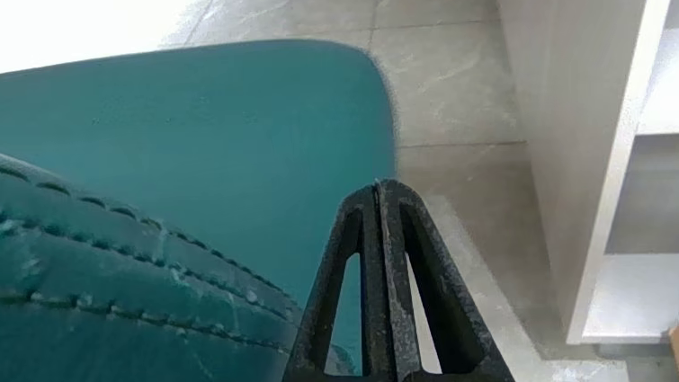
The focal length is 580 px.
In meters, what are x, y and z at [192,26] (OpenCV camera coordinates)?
(-0.505, -0.562, 2.004)

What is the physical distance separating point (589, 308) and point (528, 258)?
0.746 ft

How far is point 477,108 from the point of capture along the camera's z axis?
141.5cm

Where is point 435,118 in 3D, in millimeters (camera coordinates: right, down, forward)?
(231, -174, 1407)

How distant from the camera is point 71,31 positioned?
2.117 metres

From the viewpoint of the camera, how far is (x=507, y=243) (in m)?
1.073

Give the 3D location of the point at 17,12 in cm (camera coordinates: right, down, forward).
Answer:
(-130.0, -72.1, 234.3)

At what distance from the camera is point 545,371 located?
869 mm

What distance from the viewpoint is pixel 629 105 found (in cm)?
55.8

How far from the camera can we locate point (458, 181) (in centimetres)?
122.5

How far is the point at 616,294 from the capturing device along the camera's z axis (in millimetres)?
835

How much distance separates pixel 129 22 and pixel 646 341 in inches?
76.74

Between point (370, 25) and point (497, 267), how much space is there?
3.408 ft

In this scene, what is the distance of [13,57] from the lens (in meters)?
2.009

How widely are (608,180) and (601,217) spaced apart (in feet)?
0.178

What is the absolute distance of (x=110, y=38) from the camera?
2028 millimetres

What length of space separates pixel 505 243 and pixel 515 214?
8.1 centimetres
